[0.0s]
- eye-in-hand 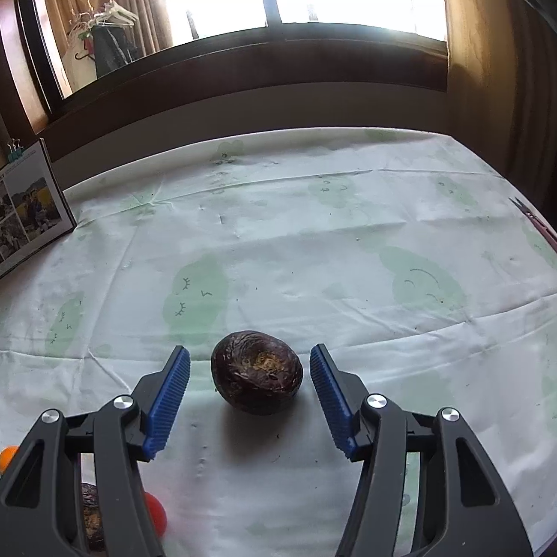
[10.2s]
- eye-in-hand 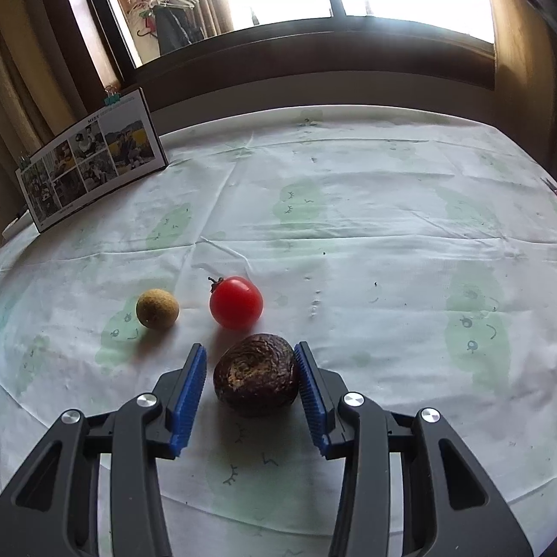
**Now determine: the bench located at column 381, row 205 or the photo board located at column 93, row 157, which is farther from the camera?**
photo board

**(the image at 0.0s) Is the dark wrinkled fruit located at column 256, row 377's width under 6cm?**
yes

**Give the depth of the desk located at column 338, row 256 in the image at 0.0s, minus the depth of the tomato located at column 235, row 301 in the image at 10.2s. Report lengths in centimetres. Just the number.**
3.8

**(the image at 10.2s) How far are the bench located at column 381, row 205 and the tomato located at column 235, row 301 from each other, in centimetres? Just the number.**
14.6

